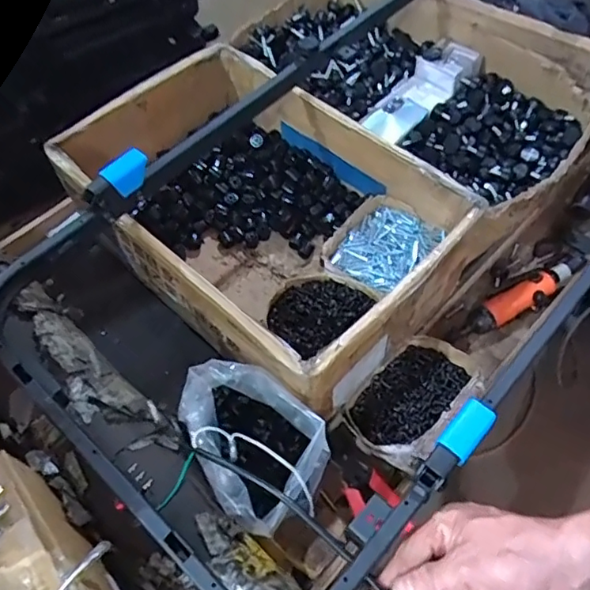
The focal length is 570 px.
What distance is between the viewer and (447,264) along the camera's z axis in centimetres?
73.0

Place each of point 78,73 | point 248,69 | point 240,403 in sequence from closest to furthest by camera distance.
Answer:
1. point 240,403
2. point 248,69
3. point 78,73

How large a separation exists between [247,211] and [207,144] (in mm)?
133

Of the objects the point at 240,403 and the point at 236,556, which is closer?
the point at 236,556

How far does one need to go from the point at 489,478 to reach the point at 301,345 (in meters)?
0.899

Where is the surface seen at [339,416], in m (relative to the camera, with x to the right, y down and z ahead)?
(0.059, 0.160, 0.751)

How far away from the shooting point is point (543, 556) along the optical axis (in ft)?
1.344

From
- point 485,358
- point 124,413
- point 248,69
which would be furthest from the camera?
point 248,69

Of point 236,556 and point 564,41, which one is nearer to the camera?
point 236,556

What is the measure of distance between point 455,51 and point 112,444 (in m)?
0.864

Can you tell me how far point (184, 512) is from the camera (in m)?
0.536

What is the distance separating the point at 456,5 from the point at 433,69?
4.98 inches

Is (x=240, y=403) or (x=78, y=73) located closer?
(x=240, y=403)

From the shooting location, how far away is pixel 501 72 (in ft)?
3.480

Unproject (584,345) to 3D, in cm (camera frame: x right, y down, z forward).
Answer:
(76.0, 13.2, 149.9)

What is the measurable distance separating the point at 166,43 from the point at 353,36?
0.796 metres

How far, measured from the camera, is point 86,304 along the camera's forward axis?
91.6 cm

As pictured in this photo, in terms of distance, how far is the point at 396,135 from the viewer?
1034mm

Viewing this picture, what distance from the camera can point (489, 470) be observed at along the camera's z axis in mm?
1414

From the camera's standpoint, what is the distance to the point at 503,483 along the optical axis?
4.604 ft

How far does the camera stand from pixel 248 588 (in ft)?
1.621

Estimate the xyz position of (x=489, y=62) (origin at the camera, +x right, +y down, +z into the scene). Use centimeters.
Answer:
(36.1, -43.2, 105.9)

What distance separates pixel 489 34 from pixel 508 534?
34.72 inches
